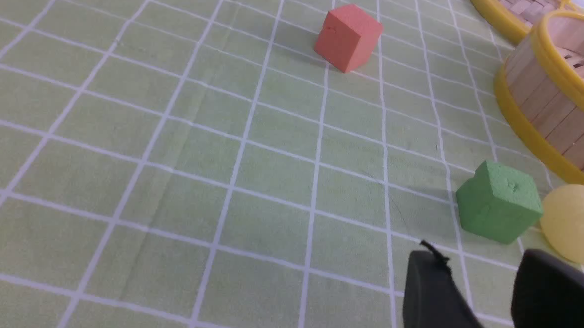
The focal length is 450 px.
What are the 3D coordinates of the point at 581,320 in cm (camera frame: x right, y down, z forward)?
(5.7, 3.1, 8.7)

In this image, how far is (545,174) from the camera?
35.4 centimetres

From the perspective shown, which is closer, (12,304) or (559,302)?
(559,302)

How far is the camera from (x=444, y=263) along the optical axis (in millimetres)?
105

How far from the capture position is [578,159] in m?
0.343

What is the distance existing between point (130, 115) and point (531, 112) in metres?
0.310

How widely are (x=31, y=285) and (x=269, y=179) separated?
12.3 cm

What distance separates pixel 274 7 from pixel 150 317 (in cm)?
29.2

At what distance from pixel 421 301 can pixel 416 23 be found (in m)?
0.435

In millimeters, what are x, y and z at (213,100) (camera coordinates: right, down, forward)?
(-49, -40, 284)

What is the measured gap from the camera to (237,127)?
0.274m

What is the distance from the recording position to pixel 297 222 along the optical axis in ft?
0.783

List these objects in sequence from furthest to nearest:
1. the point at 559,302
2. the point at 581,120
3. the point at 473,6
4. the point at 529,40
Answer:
the point at 473,6
the point at 529,40
the point at 581,120
the point at 559,302

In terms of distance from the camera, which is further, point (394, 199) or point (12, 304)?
point (394, 199)

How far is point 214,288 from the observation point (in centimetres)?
19.8

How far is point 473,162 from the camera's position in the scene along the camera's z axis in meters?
0.335

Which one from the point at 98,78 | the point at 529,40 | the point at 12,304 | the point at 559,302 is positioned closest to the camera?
the point at 559,302

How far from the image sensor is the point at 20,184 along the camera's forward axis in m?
0.202

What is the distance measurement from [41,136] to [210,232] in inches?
3.73

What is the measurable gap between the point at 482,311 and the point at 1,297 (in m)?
0.223

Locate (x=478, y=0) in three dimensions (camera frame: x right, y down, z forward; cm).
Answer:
(22.2, -19.5, 53.6)

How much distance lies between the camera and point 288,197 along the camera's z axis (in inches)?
9.81

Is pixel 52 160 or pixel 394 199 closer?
pixel 52 160
